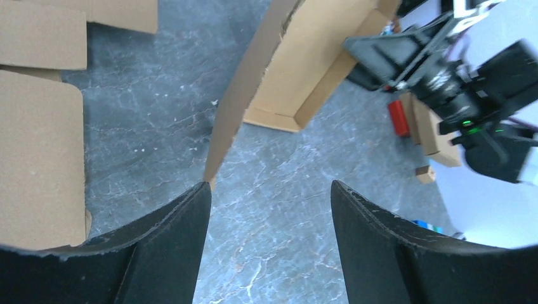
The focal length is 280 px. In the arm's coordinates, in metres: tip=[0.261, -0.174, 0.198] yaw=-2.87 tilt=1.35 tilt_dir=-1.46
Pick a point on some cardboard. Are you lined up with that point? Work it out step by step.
Cardboard: at (42, 134)
Where the gripper would land, going straight down: (167, 228)
Offset right in the picture ≈ -0.119 m
Offset up in the picture ≈ 0.058 m
Picture right, in the arm's axes = (cos(yaw), sin(yaw)) = (cos(-2.87), sin(-2.87)) = (-0.963, -0.268)
Picture up, in the arm's axes = (-sin(yaw), cos(yaw)) = (0.268, -0.963)
Move = offset right × picture right + offset up × picture up = -0.119 × (-0.963, -0.268) + 0.058 × (0.268, -0.963) = (0.130, -0.024) m
Target = tip + move = (0.261, -0.174) + (0.130, -0.024) = (0.391, -0.198) m
Distance to move = √(0.130² + (-0.024)²) = 0.132 m
Lined up (within 0.02 m)? 0.132 ≥ 0.02, so no
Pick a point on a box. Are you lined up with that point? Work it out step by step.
Box: at (295, 64)
Where the gripper would land, going straight down: (167, 228)
Offset right in the picture ≈ 0.105 m
Offset up in the picture ≈ 0.202 m
Picture right, in the arm's axes = (cos(yaw), sin(yaw)) = (cos(-2.87), sin(-2.87)) = (-0.963, -0.268)
Picture up, in the arm's axes = (-sin(yaw), cos(yaw)) = (0.268, -0.963)
Move = offset right × picture right + offset up × picture up = 0.105 × (-0.963, -0.268) + 0.202 × (0.268, -0.963) = (-0.047, -0.223) m
Target = tip + move = (0.261, -0.174) + (-0.047, -0.223) = (0.214, -0.397) m
Distance to move = √((-0.047)² + (-0.223)²) = 0.228 m
Lined up (within 0.02 m)? 0.228 ≥ 0.02, so no
